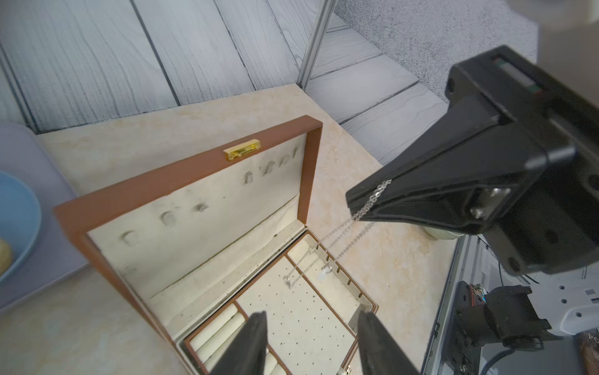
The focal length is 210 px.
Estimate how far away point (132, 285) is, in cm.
16.7
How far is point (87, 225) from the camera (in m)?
0.114
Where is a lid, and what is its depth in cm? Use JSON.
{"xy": [177, 232], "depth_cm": 17.8}
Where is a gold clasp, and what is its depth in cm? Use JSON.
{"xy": [240, 150], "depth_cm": 17.6}
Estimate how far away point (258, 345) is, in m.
0.078
